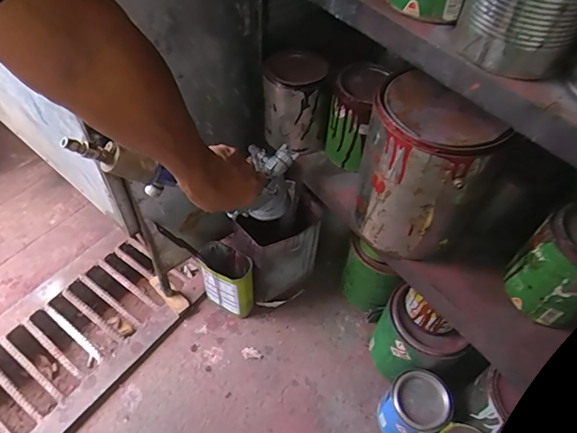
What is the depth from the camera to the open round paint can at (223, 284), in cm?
93.5
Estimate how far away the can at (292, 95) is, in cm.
68.0
